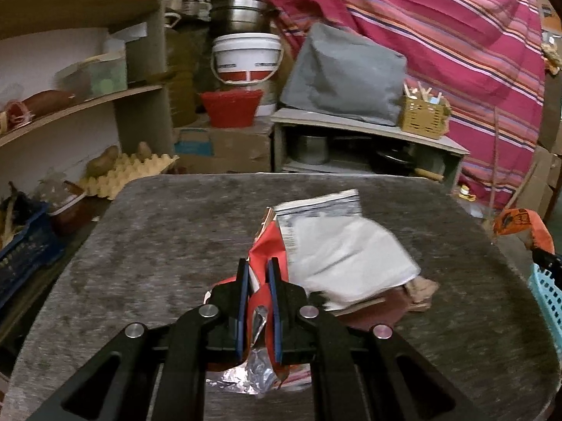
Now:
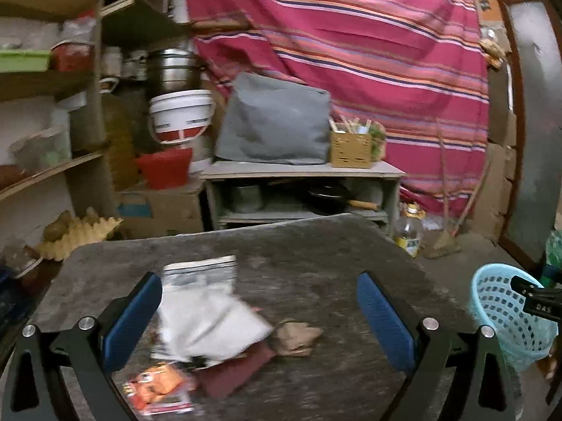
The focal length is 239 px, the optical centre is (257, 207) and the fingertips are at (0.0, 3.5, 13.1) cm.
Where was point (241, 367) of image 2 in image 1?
[379, 315]
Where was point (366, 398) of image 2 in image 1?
[471, 357]
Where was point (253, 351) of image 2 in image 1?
[392, 297]
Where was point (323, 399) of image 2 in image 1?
[441, 356]
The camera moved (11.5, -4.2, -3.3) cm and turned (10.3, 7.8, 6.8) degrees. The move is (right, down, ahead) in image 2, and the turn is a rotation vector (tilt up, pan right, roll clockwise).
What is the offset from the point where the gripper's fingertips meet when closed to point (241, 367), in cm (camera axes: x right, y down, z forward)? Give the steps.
Match in image 1: (379, 315)
Lens distortion: too large to triangulate
Estimated depth ≈ 19.8 cm
Right of the camera ≈ -1.6 cm
Down from the camera ≈ 15.8 cm
Offset = (right, down, depth) - fingertips = (-1.6, 15.8, 19.8) - (0.0, 3.5, 13.1) = (-1.6, 12.3, 6.7) cm
Between the fingers? no
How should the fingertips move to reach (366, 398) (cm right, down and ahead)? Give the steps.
Match in image 1: (471, 357)
Lens distortion: too large to triangulate
Estimated depth ≈ 16.8 cm
Right of the camera ≈ 11.3 cm
Down from the camera ≈ 19.8 cm
Offset = (right, down, depth) - fingertips = (11.3, 19.8, 16.8) - (0.0, 3.5, 13.1) = (11.3, 16.3, 3.7) cm
Between the fingers? no
